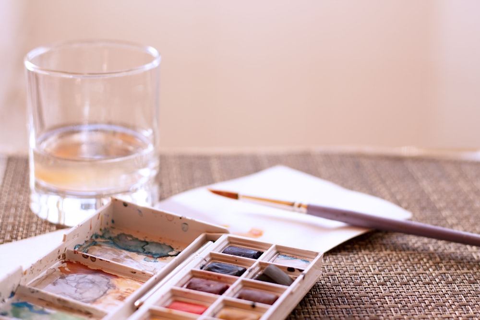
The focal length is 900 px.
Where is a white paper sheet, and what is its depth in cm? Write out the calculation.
Position in the image: (278, 218)
Opposite edges: (159, 202), (411, 216)
Span in pixels = √((411 - 159)² + (216 - 202)²) = 252 px
Real span ≈ 14.3 cm
Distance from the camera = focal length × real span / span in pixels = 900 × 14.3 / 252 = 51.1 cm
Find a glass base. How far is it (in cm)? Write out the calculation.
Position in the image: (82, 205)
Opposite edges: (31, 210), (157, 196)
Span in pixels = √((157 - 31)² + (210 - 196)²) = 127 px
Real span ≈ 6.9 cm
Distance from the camera = focal length × real span / span in pixels = 900 × 6.9 / 127 = 48.9 cm
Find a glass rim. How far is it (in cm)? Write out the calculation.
Position in the image: (91, 43)
Opposite edges: (23, 59), (160, 56)
Span in pixels = √((160 - 23)² + (59 - 56)²) = 137 px
Real span ≈ 7.6 cm
Distance from the camera = focal length × real span / span in pixels = 900 × 7.6 / 137 = 49.9 cm
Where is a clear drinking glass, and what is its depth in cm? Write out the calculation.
Position in the image: (92, 126)
Opposite edges: (79, 221), (102, 41)
Span in pixels = √((102 - 79)² + (221 - 41)²) = 181 px
Real span ≈ 10.3 cm
Distance from the camera = focal length × real span / span in pixels = 900 × 10.3 / 181 = 51.2 cm
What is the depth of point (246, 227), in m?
0.492
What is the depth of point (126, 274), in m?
0.414
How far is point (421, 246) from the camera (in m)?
0.474
